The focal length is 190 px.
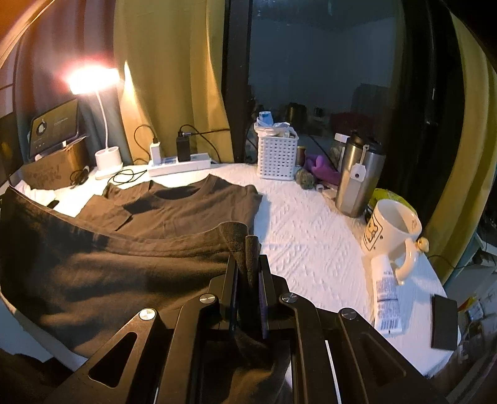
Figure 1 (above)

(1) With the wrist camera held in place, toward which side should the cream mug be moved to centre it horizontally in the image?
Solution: left
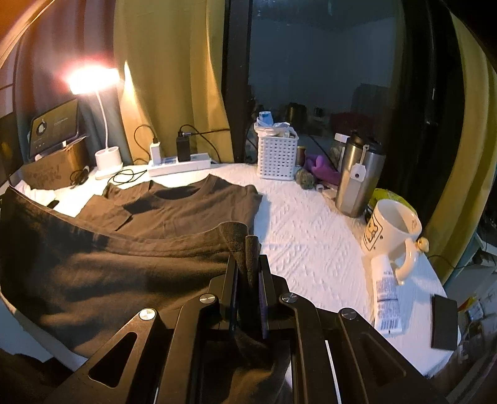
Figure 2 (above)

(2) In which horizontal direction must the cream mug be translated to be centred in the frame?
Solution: left
